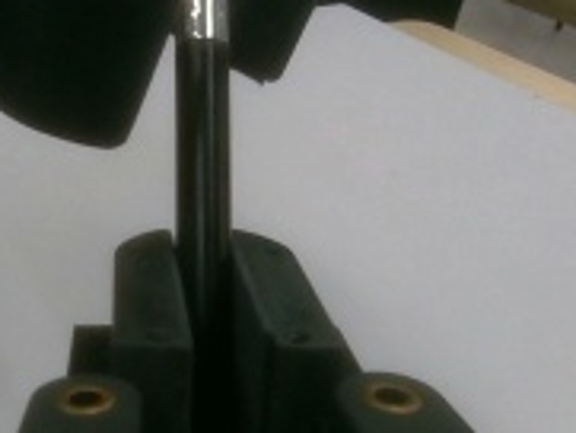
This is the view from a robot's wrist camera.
Q1. Length of the straight line joining the spot at (46, 278) and the spot at (552, 310) in centimetres? A rough figure will do.
A1. They're about 20 cm apart.

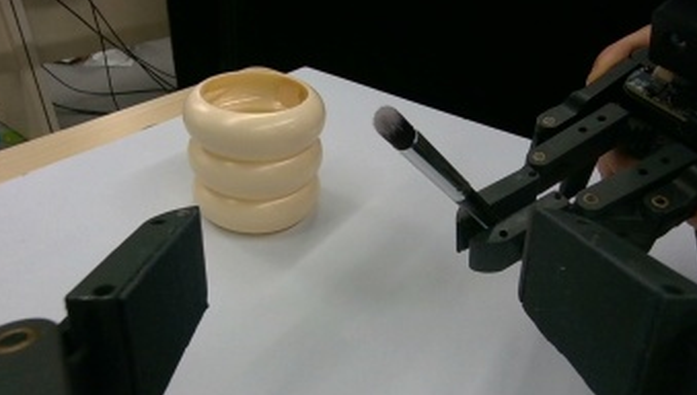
Q2. Length of the straight line joining the spot at (270, 324) and the spot at (239, 301) in centimetres? A rough figure will do.
A2. They're about 3 cm apart.

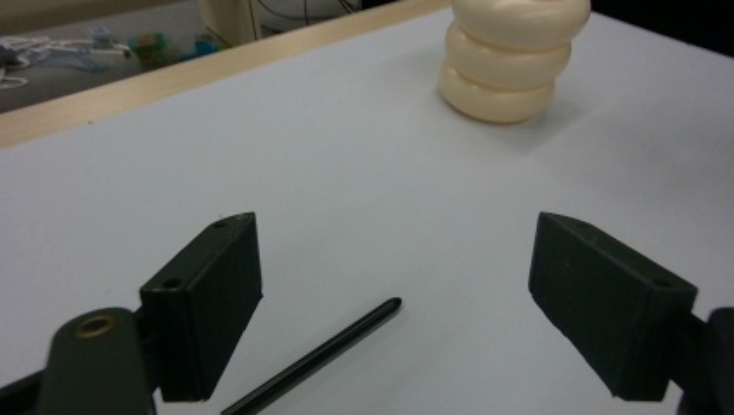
Q3. Length of the straight line joining the spot at (431, 305) and the spot at (328, 365) in centimetres? A rough figure will do.
A3. They're about 6 cm apart.

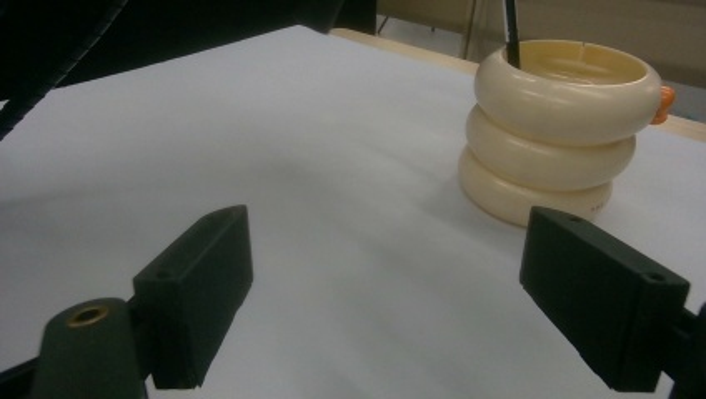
Q4. Length of the straight line joining the spot at (182, 59) and the spot at (318, 93) in centimetres? A rough figure will do.
A4. They're about 24 cm apart.

